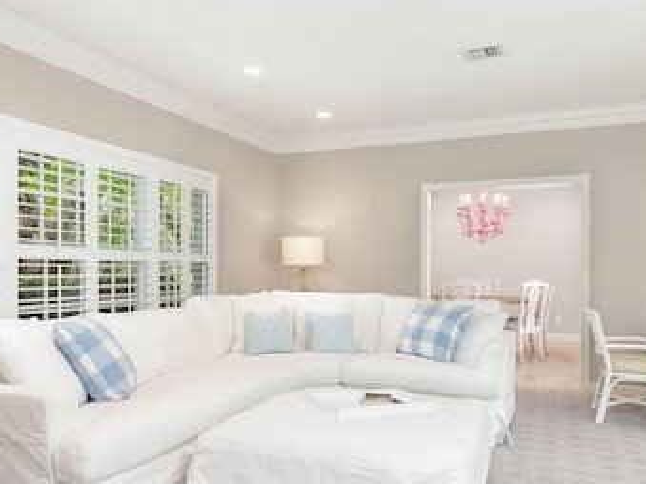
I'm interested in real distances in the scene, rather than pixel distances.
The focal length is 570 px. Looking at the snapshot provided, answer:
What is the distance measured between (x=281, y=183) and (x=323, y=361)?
9.62 feet

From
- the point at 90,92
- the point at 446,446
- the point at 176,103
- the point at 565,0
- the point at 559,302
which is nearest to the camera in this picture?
the point at 446,446

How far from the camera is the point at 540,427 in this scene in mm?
4043

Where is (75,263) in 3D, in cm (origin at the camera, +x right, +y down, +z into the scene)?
(-166, 15, 375)

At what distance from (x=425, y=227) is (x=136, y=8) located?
3606 millimetres

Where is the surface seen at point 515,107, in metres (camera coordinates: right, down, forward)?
(1.72, -1.19, 5.28)

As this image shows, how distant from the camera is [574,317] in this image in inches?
355

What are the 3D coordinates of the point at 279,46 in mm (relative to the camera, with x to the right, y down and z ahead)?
(-292, -1265, 3810)

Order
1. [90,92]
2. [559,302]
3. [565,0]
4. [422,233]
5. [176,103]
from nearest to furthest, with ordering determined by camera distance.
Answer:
[565,0]
[90,92]
[176,103]
[422,233]
[559,302]

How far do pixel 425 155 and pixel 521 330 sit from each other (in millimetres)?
2520

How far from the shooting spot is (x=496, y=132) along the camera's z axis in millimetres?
5666

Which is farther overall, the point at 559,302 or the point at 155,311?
the point at 559,302

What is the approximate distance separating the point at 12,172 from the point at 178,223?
1606 mm

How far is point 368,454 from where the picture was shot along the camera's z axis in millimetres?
2169

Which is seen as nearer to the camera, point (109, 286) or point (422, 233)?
point (109, 286)

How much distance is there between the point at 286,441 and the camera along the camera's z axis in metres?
2.32

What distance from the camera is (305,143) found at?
6353 mm

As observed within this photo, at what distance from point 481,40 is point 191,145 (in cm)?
253

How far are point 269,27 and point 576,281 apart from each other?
730cm

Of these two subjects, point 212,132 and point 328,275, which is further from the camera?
point 328,275

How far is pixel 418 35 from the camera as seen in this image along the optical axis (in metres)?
3.65

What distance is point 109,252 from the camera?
4.03 m

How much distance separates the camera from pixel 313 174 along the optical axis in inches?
251
